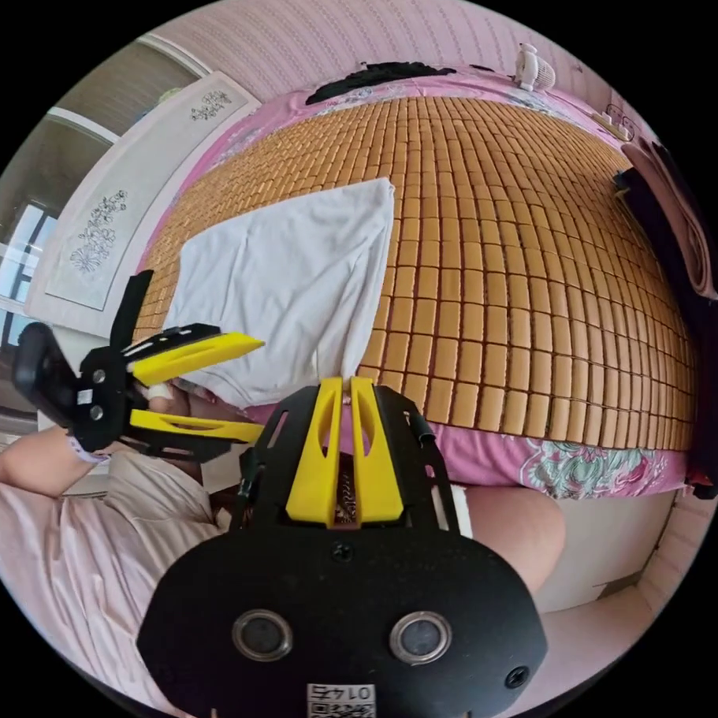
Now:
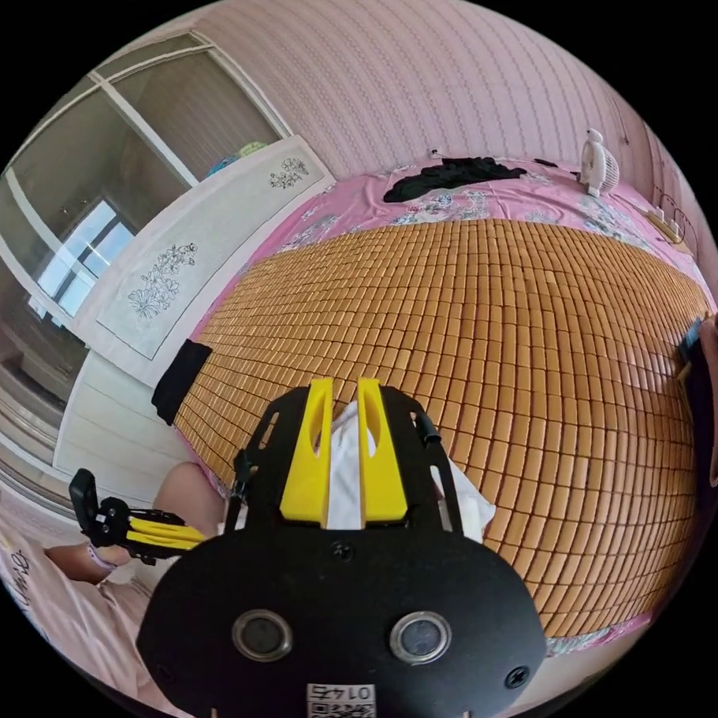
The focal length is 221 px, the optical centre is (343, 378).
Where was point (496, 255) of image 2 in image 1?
[405, 115]
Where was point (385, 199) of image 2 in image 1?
[307, 102]
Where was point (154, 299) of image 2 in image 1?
[94, 251]
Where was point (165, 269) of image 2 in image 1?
[99, 221]
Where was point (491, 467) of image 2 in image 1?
[406, 241]
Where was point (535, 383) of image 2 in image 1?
[442, 181]
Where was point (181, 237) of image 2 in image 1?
[110, 188]
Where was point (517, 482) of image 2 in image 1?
[438, 248]
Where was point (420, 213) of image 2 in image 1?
[339, 105]
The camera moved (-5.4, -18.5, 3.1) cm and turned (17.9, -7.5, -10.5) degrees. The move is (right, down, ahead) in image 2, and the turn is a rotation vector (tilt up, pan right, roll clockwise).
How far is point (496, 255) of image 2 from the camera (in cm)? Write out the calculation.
Match in image 1: (405, 115)
Lens distortion: too large to triangulate
Depth by eye ≈ 38.1 cm
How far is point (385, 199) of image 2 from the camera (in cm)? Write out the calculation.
Match in image 1: (307, 102)
Lens distortion: too large to triangulate
Depth by eye ≈ 77.2 cm
